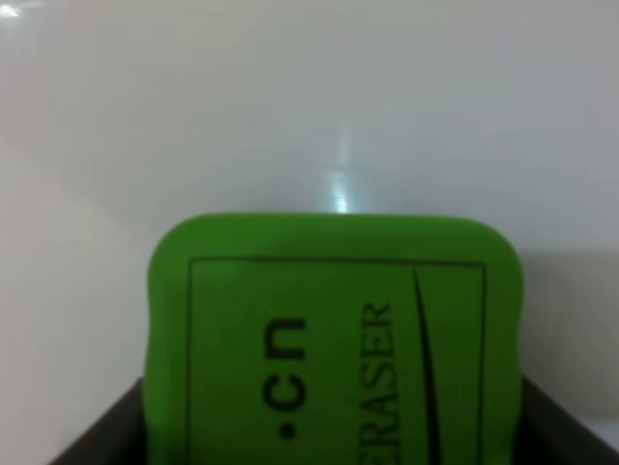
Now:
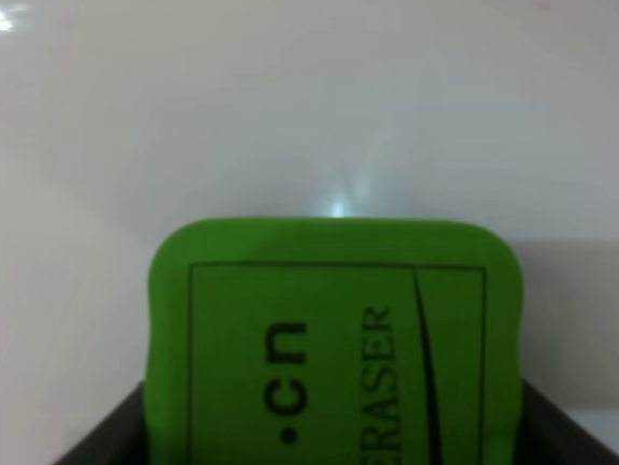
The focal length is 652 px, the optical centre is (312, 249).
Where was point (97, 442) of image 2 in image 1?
on the gripper
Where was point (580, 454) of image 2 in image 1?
on the gripper
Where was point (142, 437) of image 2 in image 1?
on the gripper
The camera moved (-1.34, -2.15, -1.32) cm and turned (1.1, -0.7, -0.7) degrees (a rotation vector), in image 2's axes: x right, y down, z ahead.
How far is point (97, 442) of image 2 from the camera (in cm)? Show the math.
In image 1: it moves with the camera, so can't triangulate
Depth ≈ 9.1 cm
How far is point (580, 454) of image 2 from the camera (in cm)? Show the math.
In image 1: it moves with the camera, so can't triangulate
Depth ≈ 8.9 cm
